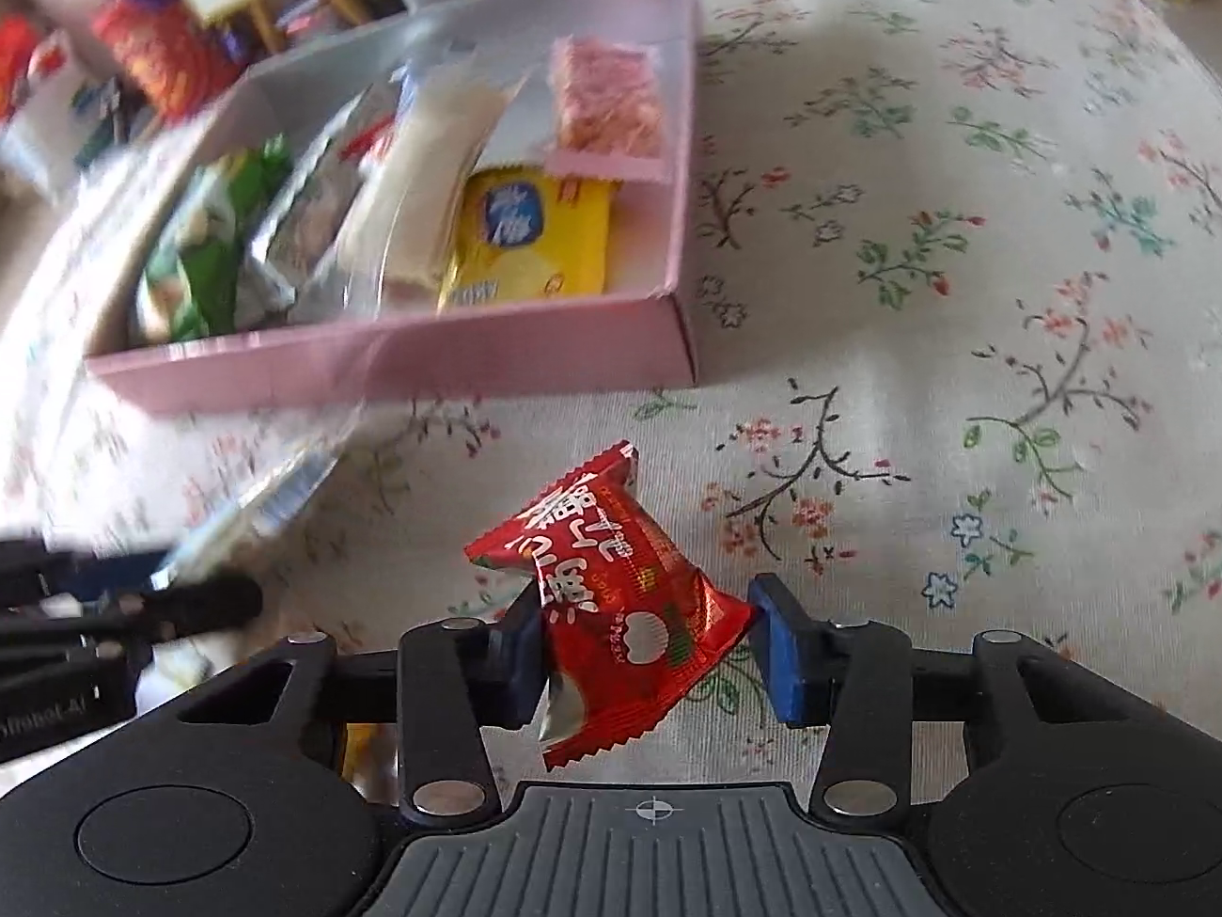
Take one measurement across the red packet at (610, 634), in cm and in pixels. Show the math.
Physical size ≈ 4.7 cm
Endpoints: (519, 512), (669, 712)
Size in the image = √((669 - 519)² + (712 - 512)²) = 250 px
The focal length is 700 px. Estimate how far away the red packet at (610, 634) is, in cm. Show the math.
Distance from the camera = focal length · physical size / size in the image = 700 · 4.7 / 250 = 13.2 cm
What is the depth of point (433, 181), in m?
0.21
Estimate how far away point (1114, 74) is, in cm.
23.6
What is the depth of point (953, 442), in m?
0.18
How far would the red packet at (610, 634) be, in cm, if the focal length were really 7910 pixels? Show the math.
Distance from the camera = focal length · physical size / size in the image = 7910 · 4.7 / 250 = 148.7 cm
